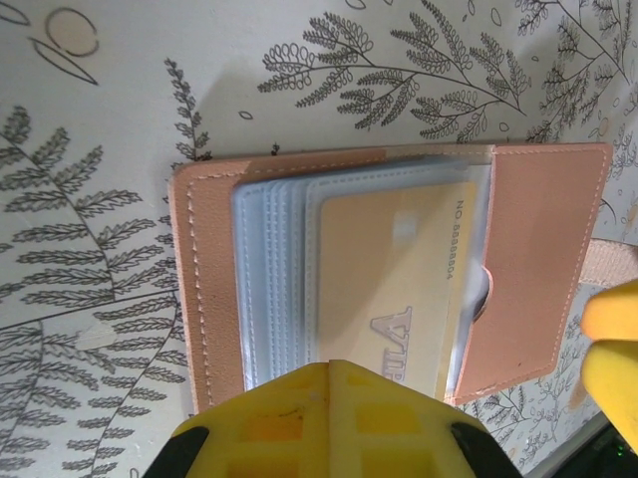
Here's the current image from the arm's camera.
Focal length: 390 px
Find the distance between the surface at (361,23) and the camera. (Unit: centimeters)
9.6

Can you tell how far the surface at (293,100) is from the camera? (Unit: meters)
0.092

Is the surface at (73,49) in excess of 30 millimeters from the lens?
Yes

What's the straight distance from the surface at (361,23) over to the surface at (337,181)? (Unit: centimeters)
4.2

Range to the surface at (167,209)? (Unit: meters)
0.082

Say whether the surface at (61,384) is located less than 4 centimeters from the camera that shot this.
No

